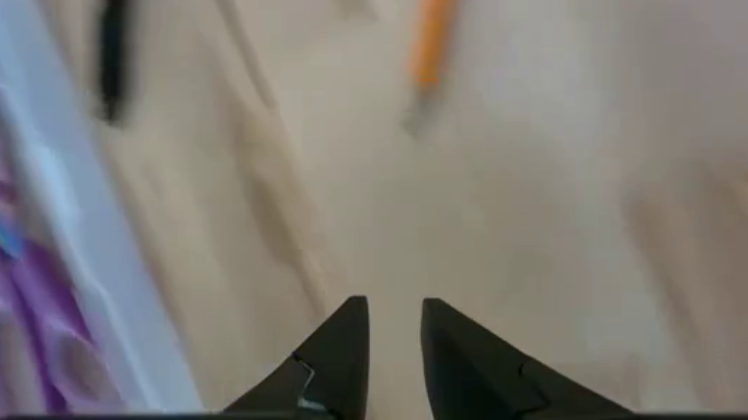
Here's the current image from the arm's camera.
What is the remaining forward travel for the fingers to reach the scissors? Give it in cm. Return JSON. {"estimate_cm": 6.2}
Sideways move to line up with the scissors, please. Give it in cm. Return JSON. Count right as positive. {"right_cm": -13.8}
From the gripper's perspective, how far above or below its aim is the scissors? Give it in cm. Return JSON. Positive means up. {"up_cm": -6.4}
